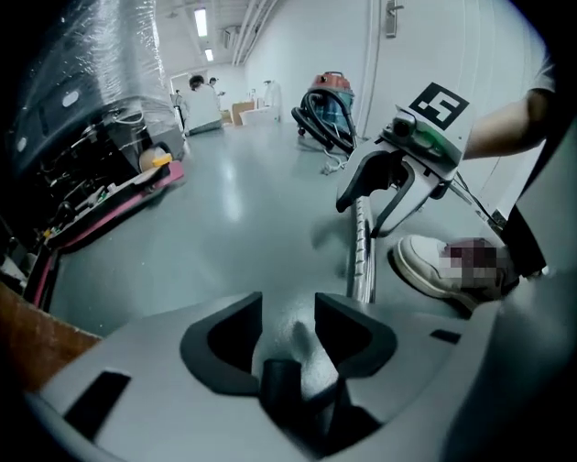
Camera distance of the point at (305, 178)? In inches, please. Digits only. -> 16.1
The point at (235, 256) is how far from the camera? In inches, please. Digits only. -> 8.6
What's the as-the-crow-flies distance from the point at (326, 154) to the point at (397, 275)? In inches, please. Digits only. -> 23.1
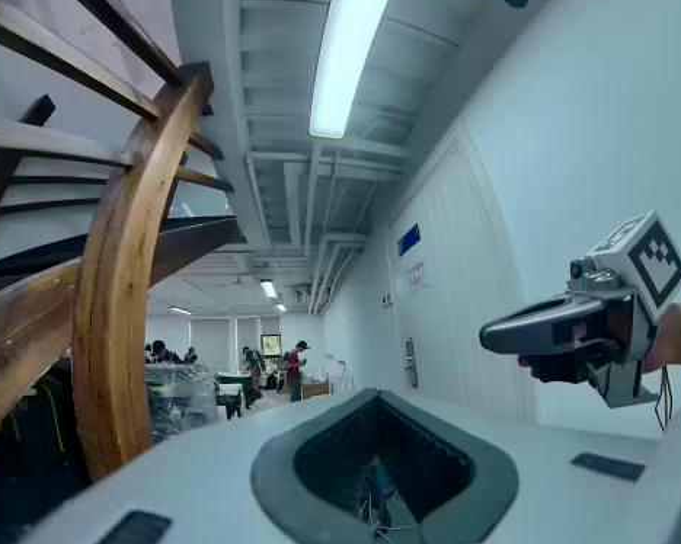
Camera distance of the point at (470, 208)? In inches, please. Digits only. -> 34.2
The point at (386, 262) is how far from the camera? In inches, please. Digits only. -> 73.8
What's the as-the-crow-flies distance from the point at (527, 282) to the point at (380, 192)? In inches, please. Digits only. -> 65.2
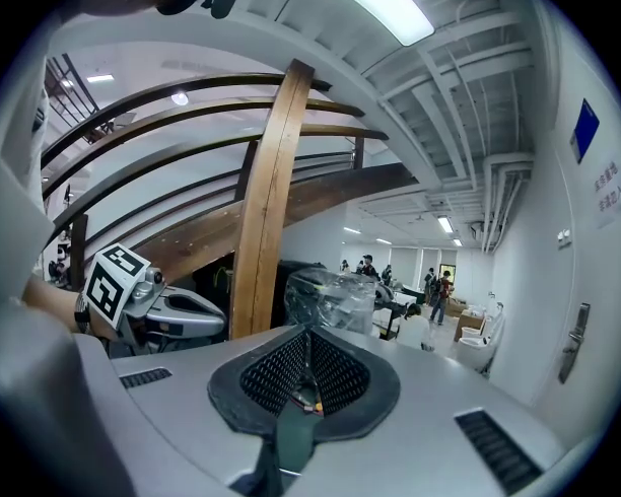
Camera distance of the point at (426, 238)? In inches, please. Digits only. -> 169.5
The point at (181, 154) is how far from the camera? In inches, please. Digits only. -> 16.2
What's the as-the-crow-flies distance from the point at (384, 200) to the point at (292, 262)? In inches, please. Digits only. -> 81.4
